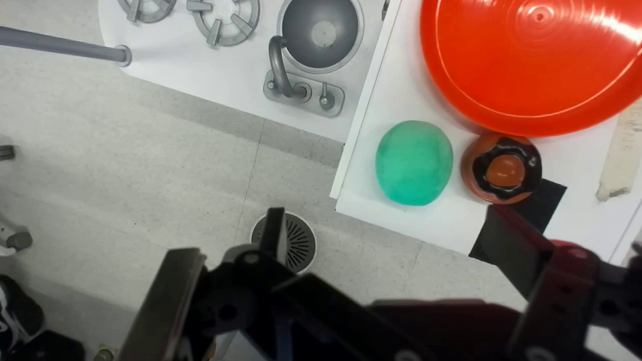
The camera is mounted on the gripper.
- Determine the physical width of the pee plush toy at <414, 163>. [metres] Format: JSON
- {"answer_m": 0.060}
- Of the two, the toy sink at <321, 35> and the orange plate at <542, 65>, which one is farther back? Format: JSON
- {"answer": "toy sink"}
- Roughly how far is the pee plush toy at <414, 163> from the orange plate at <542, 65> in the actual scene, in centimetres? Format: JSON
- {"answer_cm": 13.3}
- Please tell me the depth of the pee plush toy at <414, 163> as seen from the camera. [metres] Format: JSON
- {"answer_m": 0.278}
